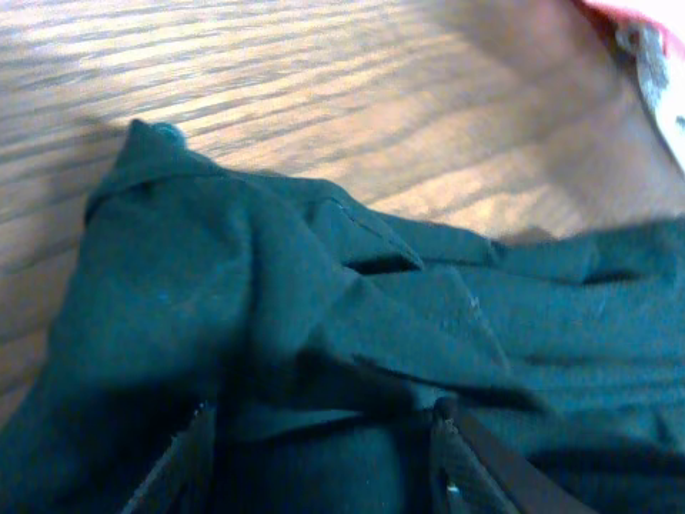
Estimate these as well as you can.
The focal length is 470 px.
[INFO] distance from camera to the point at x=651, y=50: 31.3cm
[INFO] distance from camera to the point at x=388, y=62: 19.6cm
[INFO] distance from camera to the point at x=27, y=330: 9.6cm
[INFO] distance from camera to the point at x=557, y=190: 22.4cm
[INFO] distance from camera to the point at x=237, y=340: 11.3cm
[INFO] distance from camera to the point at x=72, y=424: 9.0cm
